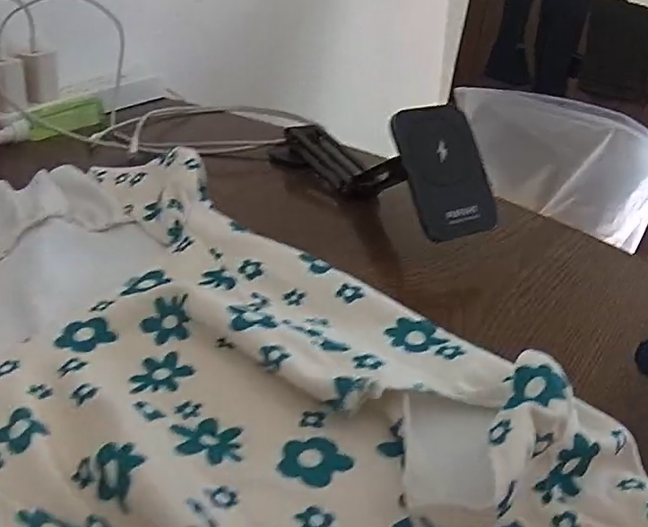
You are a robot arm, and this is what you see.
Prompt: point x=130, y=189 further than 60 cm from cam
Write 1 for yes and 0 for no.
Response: 0

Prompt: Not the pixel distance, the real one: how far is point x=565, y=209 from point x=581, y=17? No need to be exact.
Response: 31 cm

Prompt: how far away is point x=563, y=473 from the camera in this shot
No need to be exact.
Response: 25 cm

